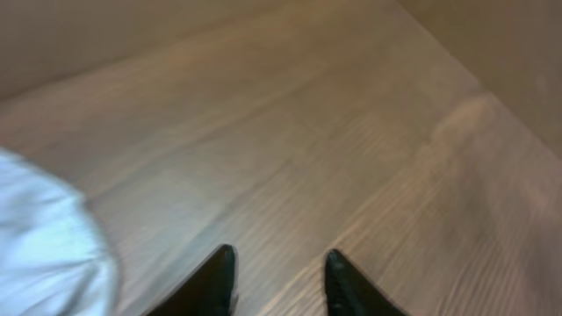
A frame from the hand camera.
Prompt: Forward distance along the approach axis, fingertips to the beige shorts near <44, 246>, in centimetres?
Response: Approximately 14.5 cm

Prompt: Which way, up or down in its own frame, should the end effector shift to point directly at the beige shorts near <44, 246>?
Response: Down

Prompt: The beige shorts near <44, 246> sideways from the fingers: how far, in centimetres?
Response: Left: 24.0 cm

